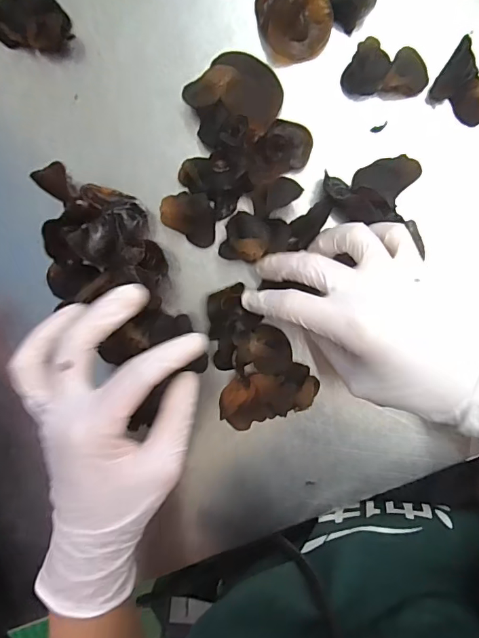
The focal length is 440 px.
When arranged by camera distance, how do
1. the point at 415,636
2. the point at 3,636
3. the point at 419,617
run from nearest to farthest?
the point at 415,636 < the point at 419,617 < the point at 3,636

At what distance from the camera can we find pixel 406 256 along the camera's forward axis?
9.83 inches

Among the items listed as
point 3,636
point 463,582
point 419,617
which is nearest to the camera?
point 419,617

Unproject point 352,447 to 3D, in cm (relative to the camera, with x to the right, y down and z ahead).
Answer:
(8.1, 9.2, 31.2)

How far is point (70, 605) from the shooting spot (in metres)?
0.25

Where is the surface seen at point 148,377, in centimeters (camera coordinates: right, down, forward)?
(-4.8, 3.1, 23.8)

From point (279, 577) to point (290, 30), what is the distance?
340 mm

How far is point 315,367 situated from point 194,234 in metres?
0.12

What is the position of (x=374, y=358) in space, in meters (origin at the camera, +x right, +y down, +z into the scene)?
(0.074, 0.021, 0.235)

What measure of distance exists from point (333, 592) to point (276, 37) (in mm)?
340

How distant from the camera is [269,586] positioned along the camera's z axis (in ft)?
0.83

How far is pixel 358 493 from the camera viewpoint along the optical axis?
0.32m

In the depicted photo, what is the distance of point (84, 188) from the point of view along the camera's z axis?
30.0 cm

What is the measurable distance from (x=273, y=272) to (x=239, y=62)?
0.14m

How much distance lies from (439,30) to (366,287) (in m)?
0.18

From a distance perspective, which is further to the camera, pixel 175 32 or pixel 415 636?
pixel 175 32

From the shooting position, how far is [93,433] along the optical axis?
22.9 centimetres

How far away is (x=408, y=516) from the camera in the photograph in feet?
0.98

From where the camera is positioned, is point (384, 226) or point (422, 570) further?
point (422, 570)

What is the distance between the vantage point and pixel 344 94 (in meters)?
0.29

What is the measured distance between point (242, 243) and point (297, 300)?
52mm

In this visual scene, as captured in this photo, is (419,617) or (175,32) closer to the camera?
(419,617)

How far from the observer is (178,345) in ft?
0.83
